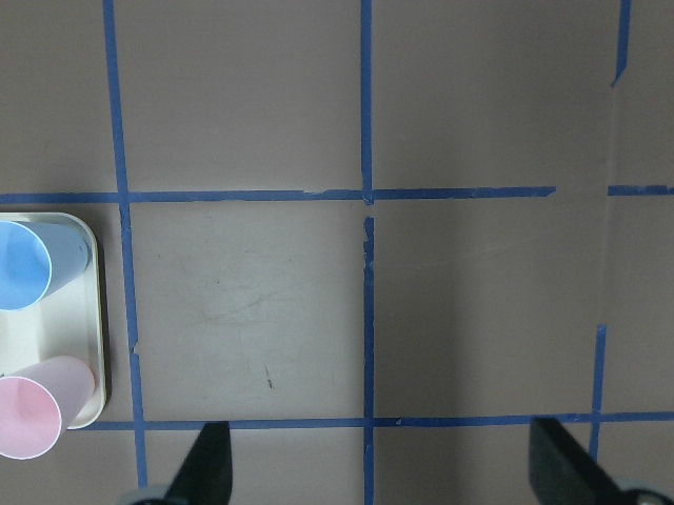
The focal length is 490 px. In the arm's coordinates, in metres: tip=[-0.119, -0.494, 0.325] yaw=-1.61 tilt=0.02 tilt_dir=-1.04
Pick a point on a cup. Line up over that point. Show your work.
Cup: at (26, 420)
Where the gripper would land: (349, 277)
Gap right in the image ≈ -0.311 m
Gap up in the image ≈ -0.124 m
Image right, in the arm's axes = (cos(yaw), sin(yaw)) = (cos(-1.61), sin(-1.61)) = (-0.039, -0.999)
Image up, in the arm's axes = (-sin(yaw), cos(yaw)) = (0.999, -0.039)
Move = gap right · image right + gap up · image up = -0.311 · (-0.039, -0.999) + (-0.124) · (0.999, -0.039) = (-0.112, 0.316) m
New position = tip + move = (-0.119, -0.494) + (-0.112, 0.316) = (-0.231, -0.178) m
Length of the move = √((-0.112)² + 0.316²) = 0.335 m
Lined up before moving (within 0.02 m)? 0.335 ≥ 0.02, so no
